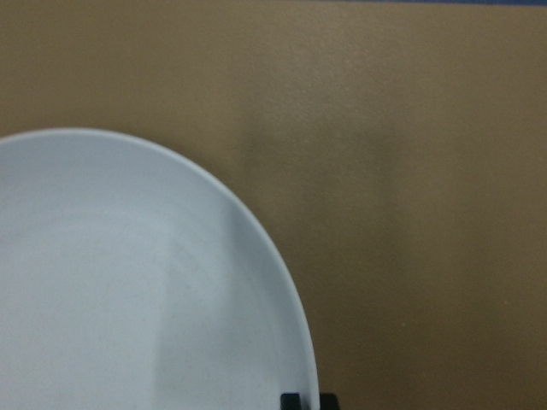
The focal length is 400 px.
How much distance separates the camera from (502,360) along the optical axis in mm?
170

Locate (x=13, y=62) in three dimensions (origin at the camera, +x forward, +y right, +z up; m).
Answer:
(0.221, -0.147, 0.079)

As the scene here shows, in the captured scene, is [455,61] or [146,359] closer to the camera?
[146,359]

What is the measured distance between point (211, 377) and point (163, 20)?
18.9 centimetres

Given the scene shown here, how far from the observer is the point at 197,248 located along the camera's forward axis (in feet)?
0.611

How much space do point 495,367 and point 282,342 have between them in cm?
9.3

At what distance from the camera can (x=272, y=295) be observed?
170mm

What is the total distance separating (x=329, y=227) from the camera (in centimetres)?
18.8

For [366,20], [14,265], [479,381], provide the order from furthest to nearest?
[366,20] → [14,265] → [479,381]

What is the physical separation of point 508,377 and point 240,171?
15.1 centimetres

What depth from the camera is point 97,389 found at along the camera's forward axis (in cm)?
18.0

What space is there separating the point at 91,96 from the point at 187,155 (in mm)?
65

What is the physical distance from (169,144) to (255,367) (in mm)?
116

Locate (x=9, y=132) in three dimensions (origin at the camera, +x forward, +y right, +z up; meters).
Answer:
(0.211, -0.142, 0.038)

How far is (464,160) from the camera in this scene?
0.192 meters

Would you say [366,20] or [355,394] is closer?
[355,394]

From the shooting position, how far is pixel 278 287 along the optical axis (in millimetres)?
166

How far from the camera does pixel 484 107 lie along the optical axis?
0.649ft

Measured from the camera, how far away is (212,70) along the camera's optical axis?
0.212 meters

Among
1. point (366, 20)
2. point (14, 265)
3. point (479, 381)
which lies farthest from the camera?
point (366, 20)

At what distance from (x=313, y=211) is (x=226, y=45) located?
10.3cm

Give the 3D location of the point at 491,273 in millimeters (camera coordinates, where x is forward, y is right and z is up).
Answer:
(179, 98, -32)
